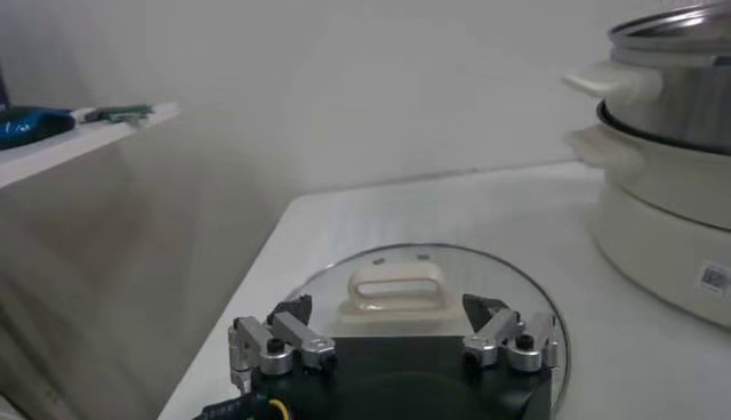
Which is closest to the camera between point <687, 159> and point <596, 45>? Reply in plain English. Of point <687, 159> and point <596, 45>, the one in front from the camera's view is point <687, 159>.
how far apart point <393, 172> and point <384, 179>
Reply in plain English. The segment joining point <393, 172> and point <384, 179> has a length of 0.8 inches.
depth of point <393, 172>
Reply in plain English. The camera depth at point <393, 172> is 26.2 inches.
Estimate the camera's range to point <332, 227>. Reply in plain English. The z-distance from the camera to point <332, 227> is 22.2 inches.
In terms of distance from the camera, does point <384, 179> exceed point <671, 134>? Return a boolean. True
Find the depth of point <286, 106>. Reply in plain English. Looking through the camera, point <286, 106> is about 24.6 inches away.
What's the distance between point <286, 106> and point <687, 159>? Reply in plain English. Measured in 3D, the distance from point <286, 106> to point <687, 159> is 21.0 inches.
